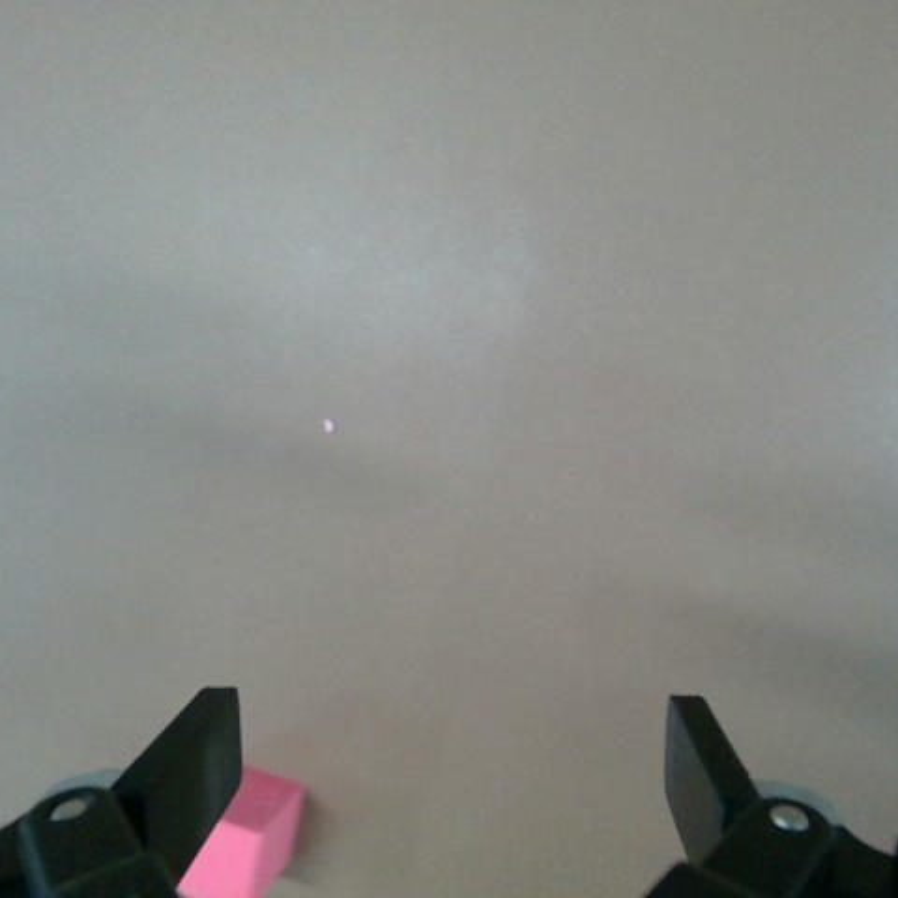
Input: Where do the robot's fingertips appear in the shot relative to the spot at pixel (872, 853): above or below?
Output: above
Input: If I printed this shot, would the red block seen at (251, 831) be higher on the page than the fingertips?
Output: no
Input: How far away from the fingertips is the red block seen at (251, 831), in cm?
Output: 36.1 centimetres
